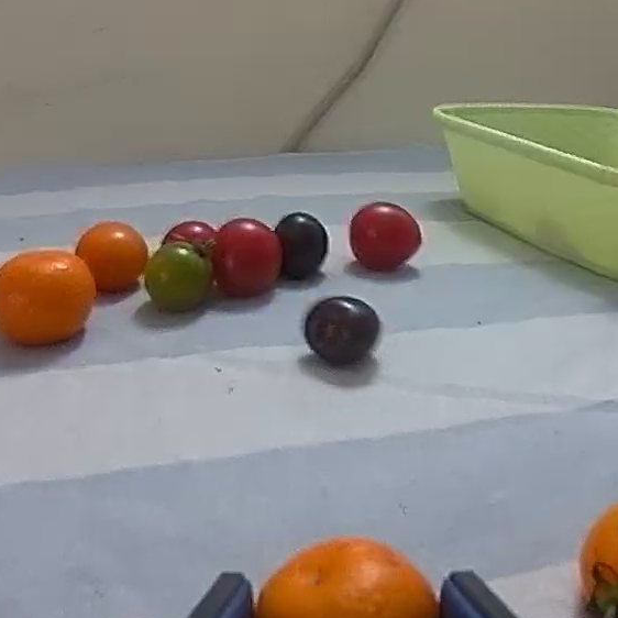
Prompt: Would the orange fruit at 348,616 need a longer hook than the green fruit at 176,278 to pull it in to the camera?
Response: no

Prompt: Viewed upside down, would the orange fruit at 348,616 look higher in the photo than the green fruit at 176,278?
Response: yes

Prompt: Is the orange fruit at 348,616's pixel column index in the image lower than the green fruit at 176,278's?
Response: no

Prompt: Suppose a depth sensor read the green fruit at 176,278 as exactly as far away as the orange fruit at 348,616, and the reading for the orange fruit at 348,616 was accurate. Was the reading for the green fruit at 176,278 too low or too high?
Response: too low

Prompt: If I exchange the positions of the green fruit at 176,278 and the orange fruit at 348,616, which way does the orange fruit at 348,616 travel in this photo, right or left?
Response: left

